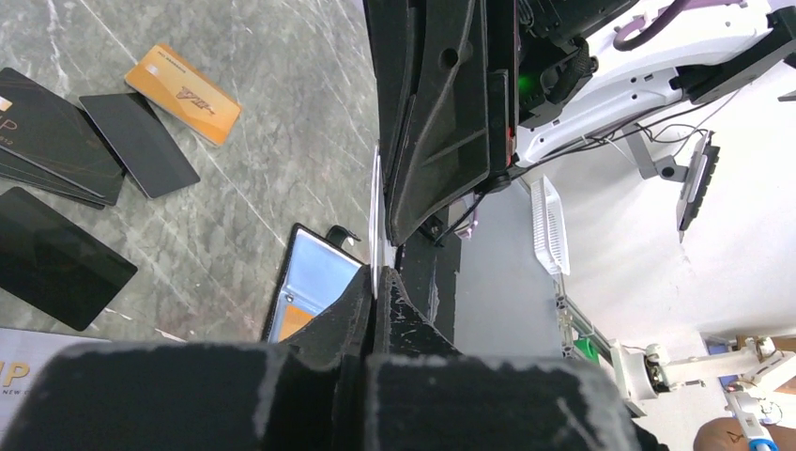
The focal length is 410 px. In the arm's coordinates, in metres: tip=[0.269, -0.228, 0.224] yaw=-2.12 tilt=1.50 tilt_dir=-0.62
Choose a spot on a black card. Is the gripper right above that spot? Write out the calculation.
Black card: pixel (65, 272)
Going straight down, the gripper lands at: (161, 372)
Error right in the picture ~ -0.074 m
Error up in the picture ~ 0.046 m
Picture right, in the arm's axes = (cos(yaw), sin(yaw)) = (cos(-2.12), sin(-2.12)) = (-0.522, -0.853)
Picture up, in the arm's axes = (-sin(yaw), cos(yaw)) = (0.853, -0.522)
Move = error right * picture right + error up * picture up = -0.074 * (-0.522, -0.853) + 0.046 * (0.853, -0.522) = (0.078, 0.039) m
Goal = tip + move = (0.269, -0.228) + (0.078, 0.039) = (0.347, -0.189) m
Distance to move = sqrt(0.078**2 + 0.039**2) = 0.087 m
Lined up (within 0.02 m)? 0.087 >= 0.02, so no
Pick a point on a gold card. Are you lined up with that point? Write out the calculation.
Gold card: pixel (164, 77)
Going straight down, the gripper lands at: (161, 372)
Error right in the picture ~ -0.076 m
Error up in the picture ~ 0.229 m
Picture right, in the arm's axes = (cos(yaw), sin(yaw)) = (cos(-2.12), sin(-2.12)) = (-0.522, -0.853)
Picture up, in the arm's axes = (-sin(yaw), cos(yaw)) = (0.853, -0.522)
Move = error right * picture right + error up * picture up = -0.076 * (-0.522, -0.853) + 0.229 * (0.853, -0.522) = (0.235, -0.055) m
Goal = tip + move = (0.269, -0.228) + (0.235, -0.055) = (0.504, -0.283) m
Distance to move = sqrt(0.235**2 + (-0.055)**2) = 0.241 m
Lined up (within 0.02 m)? 0.241 >= 0.02, so no
